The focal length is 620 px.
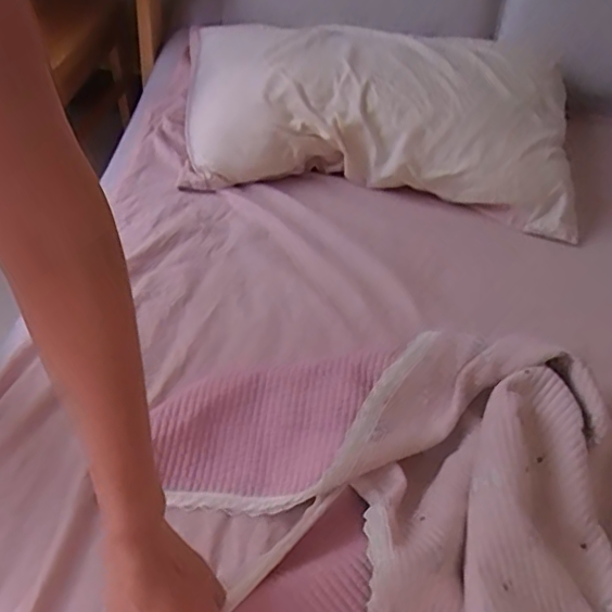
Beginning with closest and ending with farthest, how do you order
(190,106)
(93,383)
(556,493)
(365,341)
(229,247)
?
1. (93,383)
2. (556,493)
3. (365,341)
4. (229,247)
5. (190,106)

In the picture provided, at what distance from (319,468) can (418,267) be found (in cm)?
37.9

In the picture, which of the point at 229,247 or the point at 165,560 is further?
the point at 229,247

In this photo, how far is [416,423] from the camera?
2.280 ft

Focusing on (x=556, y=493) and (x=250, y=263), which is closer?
(x=556, y=493)

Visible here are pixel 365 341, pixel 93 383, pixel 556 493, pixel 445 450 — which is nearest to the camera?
pixel 93 383

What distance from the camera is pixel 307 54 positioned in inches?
38.89

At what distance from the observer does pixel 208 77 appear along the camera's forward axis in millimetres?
1074

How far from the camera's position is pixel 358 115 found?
3.068 ft

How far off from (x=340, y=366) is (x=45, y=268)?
0.422 m

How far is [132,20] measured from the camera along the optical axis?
1.185 meters

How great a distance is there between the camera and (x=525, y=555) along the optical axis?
0.573m

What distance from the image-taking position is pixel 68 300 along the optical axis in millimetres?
371

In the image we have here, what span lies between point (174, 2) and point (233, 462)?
3.175 feet

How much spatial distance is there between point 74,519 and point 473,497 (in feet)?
1.303

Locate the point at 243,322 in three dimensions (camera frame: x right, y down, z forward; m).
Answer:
(-0.084, 0.023, 0.845)

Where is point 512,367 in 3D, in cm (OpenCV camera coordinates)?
(23.7, 7.0, 71.6)

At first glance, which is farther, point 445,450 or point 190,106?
point 190,106

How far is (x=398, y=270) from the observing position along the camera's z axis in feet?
3.029

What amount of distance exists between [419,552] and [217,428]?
254 millimetres

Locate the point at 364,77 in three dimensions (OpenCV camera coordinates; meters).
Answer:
(0.087, -0.341, 0.932)

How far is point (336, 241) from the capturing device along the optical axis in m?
0.947

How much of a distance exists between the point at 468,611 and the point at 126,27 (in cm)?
113.9
